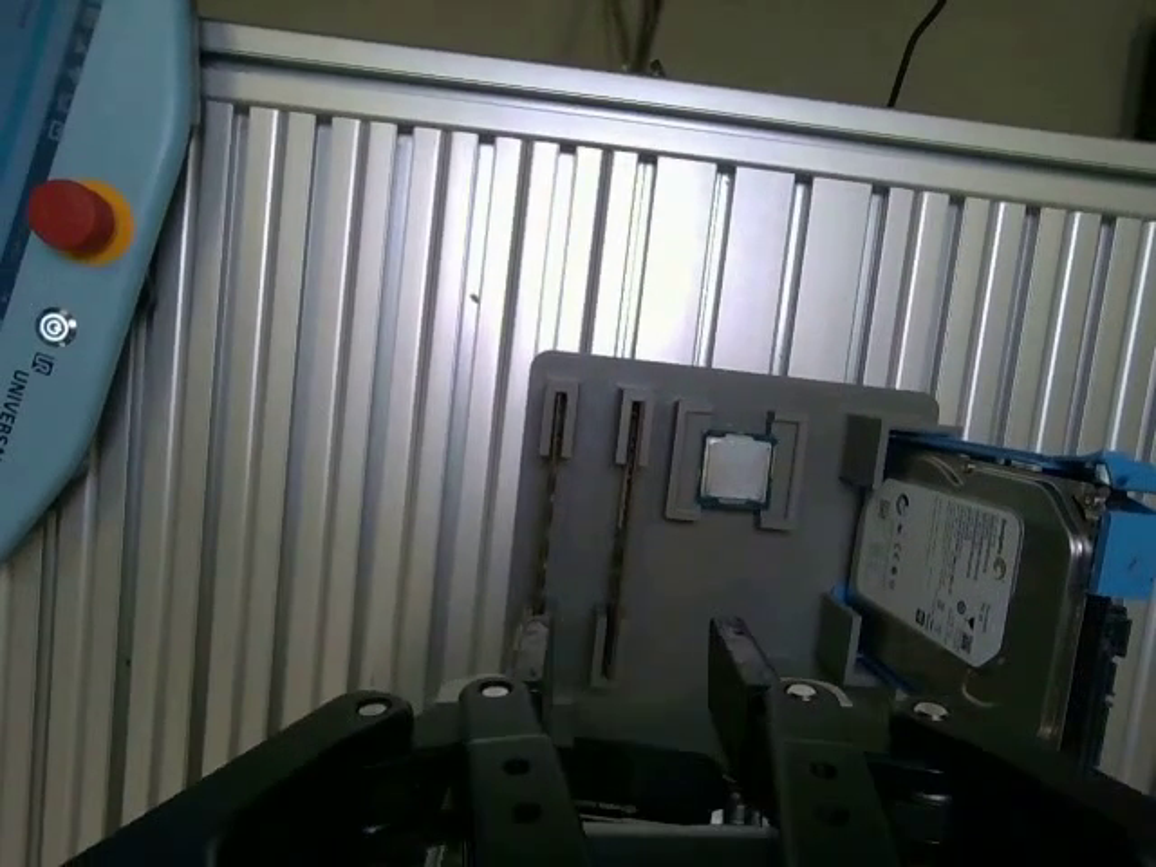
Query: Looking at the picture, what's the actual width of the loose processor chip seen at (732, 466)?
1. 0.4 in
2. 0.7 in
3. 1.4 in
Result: 3. 1.4 in
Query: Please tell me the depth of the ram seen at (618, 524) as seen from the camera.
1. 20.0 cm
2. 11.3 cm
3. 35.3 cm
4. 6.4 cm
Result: 3. 35.3 cm
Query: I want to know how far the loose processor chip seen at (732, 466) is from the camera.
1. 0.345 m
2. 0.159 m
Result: 1. 0.345 m
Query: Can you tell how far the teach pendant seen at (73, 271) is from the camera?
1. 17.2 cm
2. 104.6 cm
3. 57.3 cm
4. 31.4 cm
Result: 4. 31.4 cm
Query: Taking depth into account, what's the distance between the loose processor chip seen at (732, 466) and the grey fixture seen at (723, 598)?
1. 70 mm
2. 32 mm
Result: 1. 70 mm
